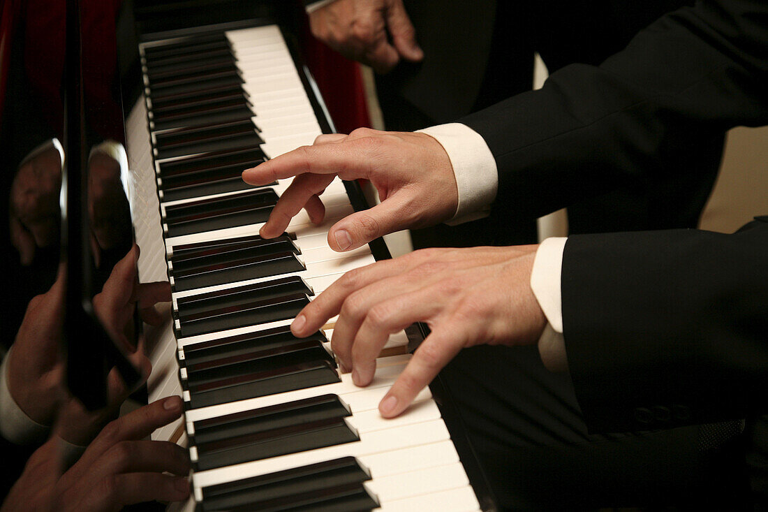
depth to the white shirt cuff located at 468,169 (cm) = 64.9
the black piano key located at 275,443 depth estimate (cm) = 48.9
the white piano key located at 300,395 ↔ the white shirt cuff located at 468,169 distance (cm) = 23.0
the white piano key located at 300,395 camera range (cm) = 51.2
sensor-to-pixel 331,262 distance (cm) = 60.1
pixel 701,17 depth (from camera) (cm) = 70.3
pixel 171,369 camera distance (cm) = 53.4
